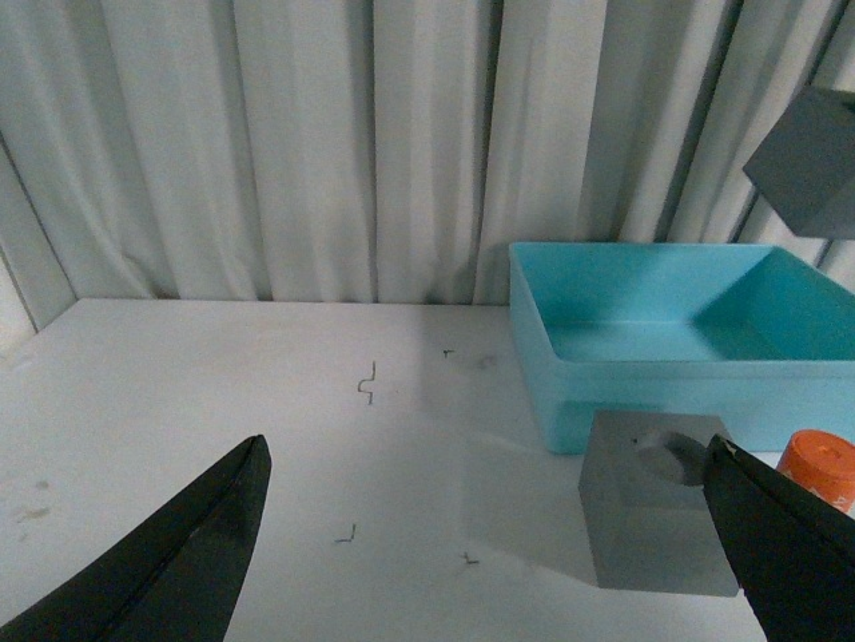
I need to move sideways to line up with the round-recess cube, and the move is 12.6 centimetres to the right.
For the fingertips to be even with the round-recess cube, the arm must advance 13.8 centimetres.
